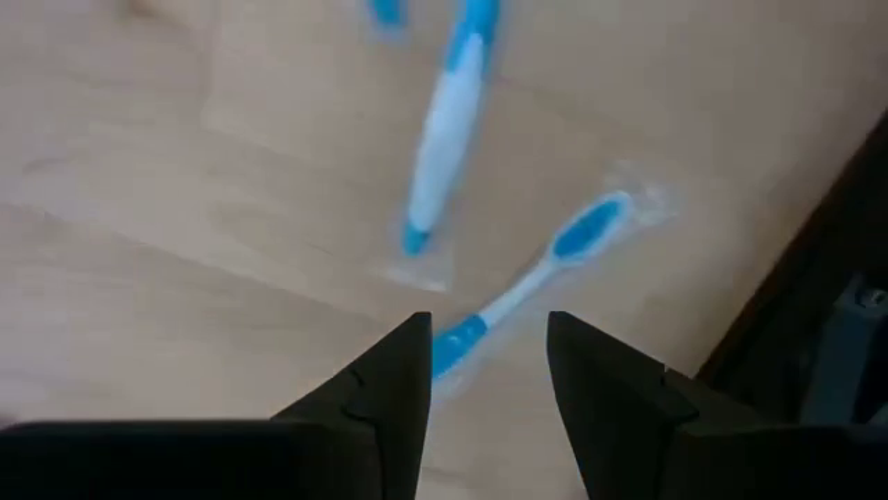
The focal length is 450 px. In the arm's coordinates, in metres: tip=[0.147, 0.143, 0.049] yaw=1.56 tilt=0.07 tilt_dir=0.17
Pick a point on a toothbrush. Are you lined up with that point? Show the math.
Toothbrush: at (454, 106)
Going straight down, the gripper lands at: (473, 236)
Offset right in the picture ≈ -0.007 m
Offset up in the picture ≈ 0.045 m
Picture right, in the arm's axes = (cos(yaw), sin(yaw)) = (cos(1.56), sin(1.56)) = (0.011, 1.000)
Picture up, in the arm's axes = (-sin(yaw), cos(yaw)) = (-1.000, 0.011)
Move = offset right · picture right + offset up · picture up = -0.007 · (0.011, 1.000) + 0.045 · (-1.000, 0.011) = (-0.045, -0.007) m
New position = tip + move = (0.147, 0.143) + (-0.045, -0.007) = (0.102, 0.136) m
Length of the move = √((-0.045)² + (-0.007)²) = 0.046 m
Lined up (within 0.02 m)? 0.046 ≥ 0.02, so no
